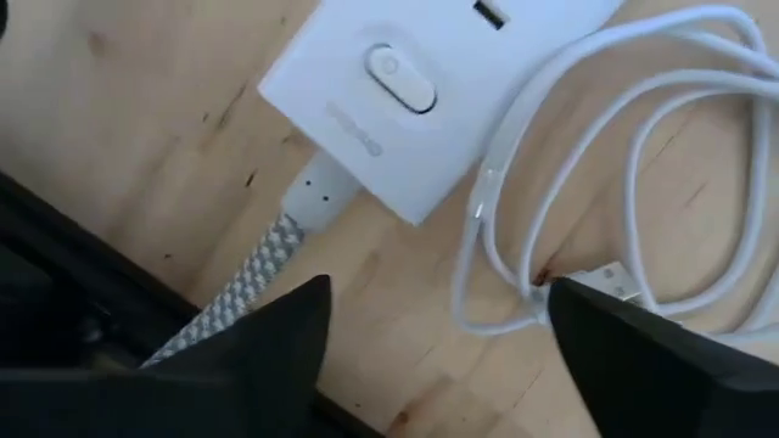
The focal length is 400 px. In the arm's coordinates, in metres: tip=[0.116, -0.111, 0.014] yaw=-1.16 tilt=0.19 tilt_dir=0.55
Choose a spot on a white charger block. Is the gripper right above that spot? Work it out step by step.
White charger block: at (398, 73)
Spot straight below the gripper: (424, 262)
Offset right in the picture: about -0.009 m
Offset up in the picture: about 0.055 m
Picture right, in the arm's axes = (cos(yaw), sin(yaw)) = (cos(-1.16), sin(-1.16)) = (0.399, -0.917)
Picture up, in the arm's axes = (-sin(yaw), cos(yaw)) = (0.917, 0.399)
Move = offset right * picture right + offset up * picture up = -0.009 * (0.399, -0.917) + 0.055 * (0.917, 0.399) = (0.047, 0.030) m
Target = tip + move = (0.116, -0.111) + (0.047, 0.030) = (0.163, -0.081) m
Length of the move = sqrt(0.047^2 + 0.030^2) = 0.056 m
Lined up (within 0.02 m)? 0.056 >= 0.02, so no
